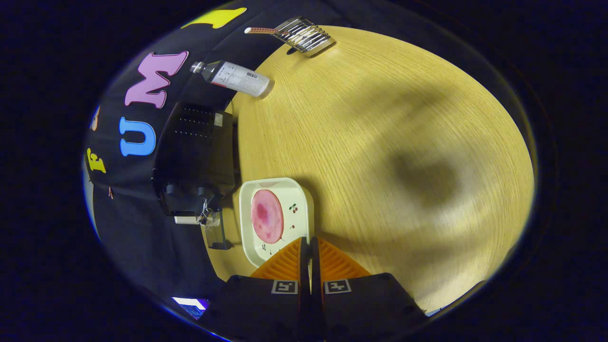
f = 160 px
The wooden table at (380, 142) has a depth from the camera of 14 centimeters.
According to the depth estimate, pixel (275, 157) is 25 centimeters from the camera.
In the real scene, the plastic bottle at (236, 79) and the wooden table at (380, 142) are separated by 30 centimeters, point to point.
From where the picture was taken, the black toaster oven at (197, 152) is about 25 centimeters away.
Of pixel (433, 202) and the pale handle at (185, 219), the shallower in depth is pixel (433, 202).
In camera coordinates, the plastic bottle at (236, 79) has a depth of 23 centimeters.
